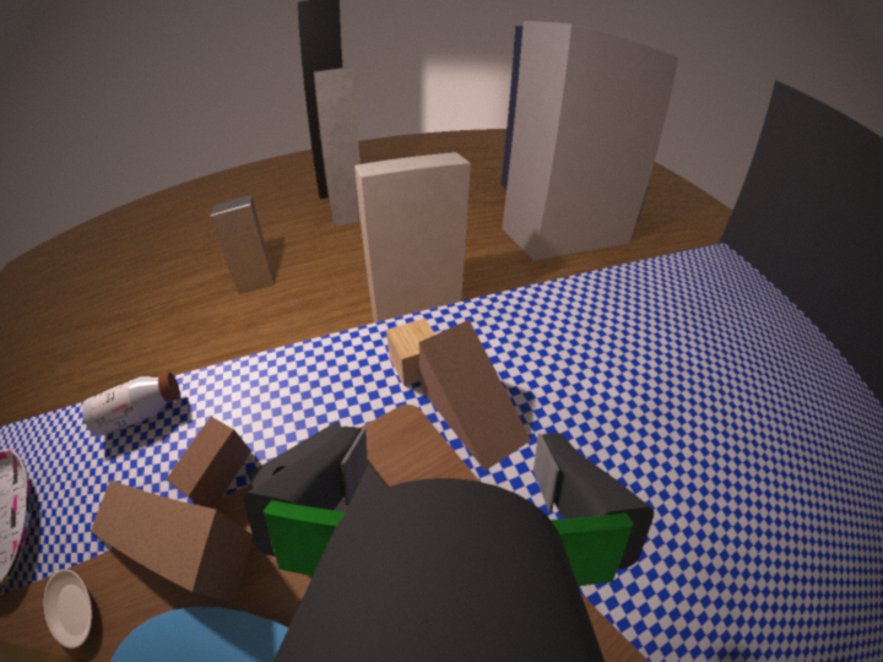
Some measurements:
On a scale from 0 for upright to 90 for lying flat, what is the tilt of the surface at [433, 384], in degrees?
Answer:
1
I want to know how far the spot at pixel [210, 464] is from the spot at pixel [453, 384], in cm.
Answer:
21.5
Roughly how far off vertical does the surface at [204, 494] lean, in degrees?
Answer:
0
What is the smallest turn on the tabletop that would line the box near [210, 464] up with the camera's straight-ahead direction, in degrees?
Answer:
19
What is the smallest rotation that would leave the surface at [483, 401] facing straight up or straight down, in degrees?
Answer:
33
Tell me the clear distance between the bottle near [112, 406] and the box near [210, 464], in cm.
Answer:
7.8
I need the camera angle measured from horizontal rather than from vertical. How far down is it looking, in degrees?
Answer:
45
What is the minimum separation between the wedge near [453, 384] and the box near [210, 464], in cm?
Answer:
17.3
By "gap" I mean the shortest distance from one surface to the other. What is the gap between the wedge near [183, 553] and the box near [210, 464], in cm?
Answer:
0.7
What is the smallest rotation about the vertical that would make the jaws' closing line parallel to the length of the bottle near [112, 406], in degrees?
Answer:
31
